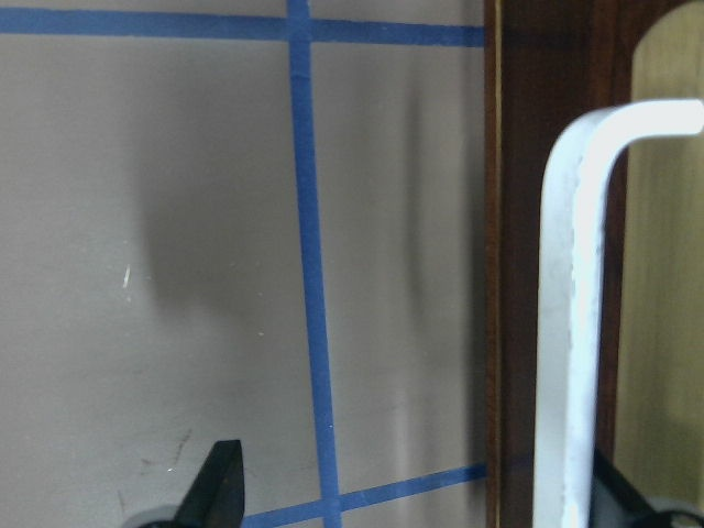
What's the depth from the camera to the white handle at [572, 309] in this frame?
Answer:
The camera is 138 millimeters from the white handle at [572, 309].
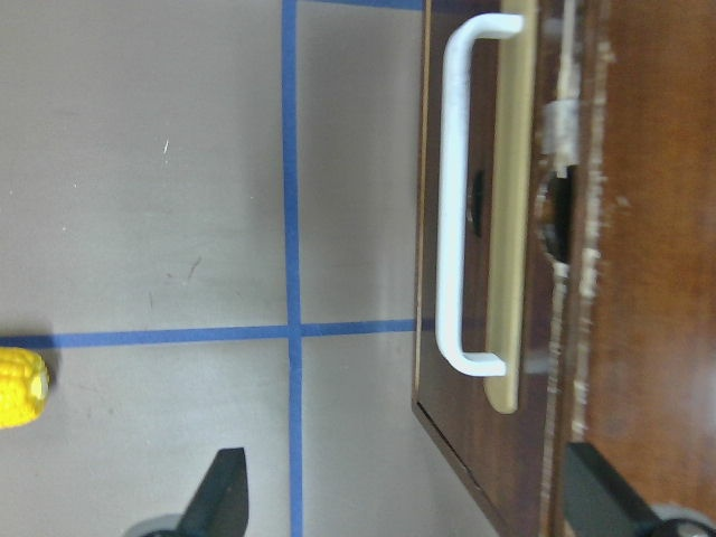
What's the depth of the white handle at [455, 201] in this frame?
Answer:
The camera is 237 millimeters from the white handle at [455, 201].
